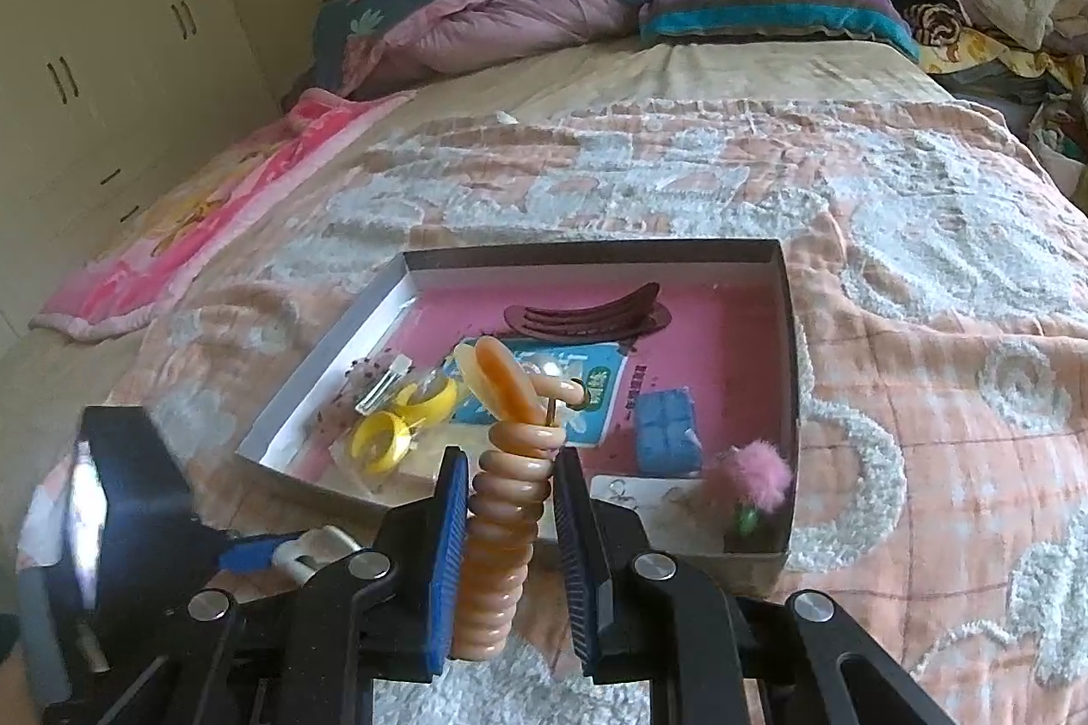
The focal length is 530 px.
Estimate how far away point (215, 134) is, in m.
2.339
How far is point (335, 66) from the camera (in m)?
1.282
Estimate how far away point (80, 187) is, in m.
1.663
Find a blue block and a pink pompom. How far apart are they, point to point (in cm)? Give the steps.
Blue block: at (665, 415), depth: about 24.7 cm
Pink pompom: at (751, 474), depth: about 18.8 cm
Gap in the image plane: about 2.5 cm
Depth gap = 24.7 - 18.8 = 5.9 cm
Straight-line distance = sqrt(gap in the image plane^2 + depth gap^2) = sqrt(2.5^2 + 5.9^2) = 6.4 cm
